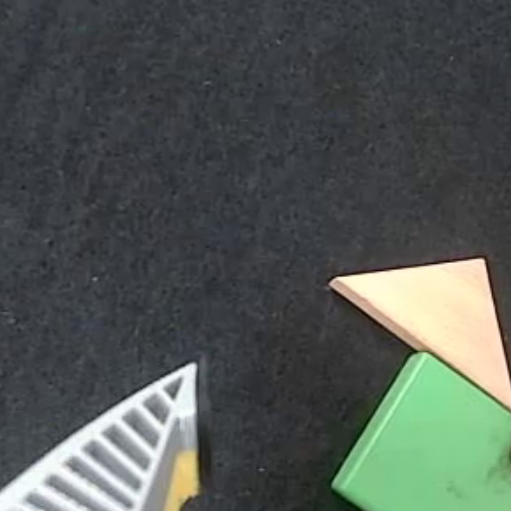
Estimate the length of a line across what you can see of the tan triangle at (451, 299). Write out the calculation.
True size ≈ 2.6 cm
Endpoints: (419, 350), (478, 257)
Size in pixels = √((478 − 419)² + (350 − 257)²) = 110 px
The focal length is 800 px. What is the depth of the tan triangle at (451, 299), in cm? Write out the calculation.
Depth = focal length × true size ÷ size in pixels = 800 × 2.6 ÷ 110 = 18.9 cm
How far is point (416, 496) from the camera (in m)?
0.17
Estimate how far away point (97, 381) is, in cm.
16.8
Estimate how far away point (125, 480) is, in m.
0.10
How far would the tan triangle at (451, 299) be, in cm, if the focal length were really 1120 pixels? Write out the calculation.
Depth = focal length × true size ÷ size in pixels = 1120 × 2.6 ÷ 110 = 26.5 cm
